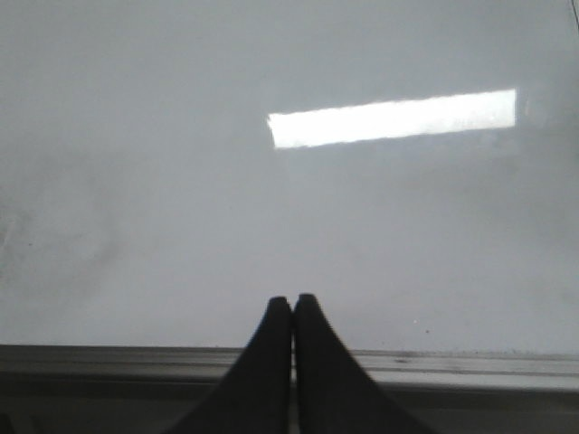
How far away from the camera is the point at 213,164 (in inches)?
12.39

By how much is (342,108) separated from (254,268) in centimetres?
12.7

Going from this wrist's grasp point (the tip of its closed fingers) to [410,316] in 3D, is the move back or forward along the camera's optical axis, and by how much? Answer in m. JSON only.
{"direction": "forward", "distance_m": 0.146}

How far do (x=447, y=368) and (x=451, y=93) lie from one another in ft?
0.576

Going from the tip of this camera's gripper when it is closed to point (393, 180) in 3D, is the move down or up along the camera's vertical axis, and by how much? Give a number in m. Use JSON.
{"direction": "up", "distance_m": 0.050}

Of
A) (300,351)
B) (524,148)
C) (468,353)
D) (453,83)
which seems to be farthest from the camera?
(453,83)

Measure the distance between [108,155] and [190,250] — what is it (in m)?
0.101

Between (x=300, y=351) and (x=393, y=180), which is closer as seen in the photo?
(x=300, y=351)

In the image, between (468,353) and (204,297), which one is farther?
(204,297)

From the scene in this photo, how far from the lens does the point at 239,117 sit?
322mm

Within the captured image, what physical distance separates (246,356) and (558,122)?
0.279m

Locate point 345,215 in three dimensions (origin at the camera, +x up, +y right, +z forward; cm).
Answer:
(-0.5, 3.4, 28.8)

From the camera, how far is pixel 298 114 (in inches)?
12.41

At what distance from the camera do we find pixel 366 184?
29.2cm

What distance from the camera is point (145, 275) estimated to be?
0.978ft

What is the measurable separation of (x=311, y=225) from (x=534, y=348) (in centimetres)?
14.5

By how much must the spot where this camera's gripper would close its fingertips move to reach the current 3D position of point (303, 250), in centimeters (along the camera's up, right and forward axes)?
(0.4, 0.6, 16.8)

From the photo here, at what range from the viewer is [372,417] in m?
0.064

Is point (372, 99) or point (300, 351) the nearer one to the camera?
point (300, 351)

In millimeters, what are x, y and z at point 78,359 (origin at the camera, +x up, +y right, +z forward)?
(-97, -138, 286)

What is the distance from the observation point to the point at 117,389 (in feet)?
0.933

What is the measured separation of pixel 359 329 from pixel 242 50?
0.723ft

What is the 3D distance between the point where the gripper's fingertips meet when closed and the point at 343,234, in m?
0.170

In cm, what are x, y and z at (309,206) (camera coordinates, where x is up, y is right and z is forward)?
(0.1, 1.1, 29.3)

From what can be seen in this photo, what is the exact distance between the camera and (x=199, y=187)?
31.1cm

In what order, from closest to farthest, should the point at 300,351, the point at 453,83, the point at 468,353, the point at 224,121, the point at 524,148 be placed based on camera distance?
the point at 300,351, the point at 468,353, the point at 524,148, the point at 453,83, the point at 224,121

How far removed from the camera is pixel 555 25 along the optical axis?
0.302 m
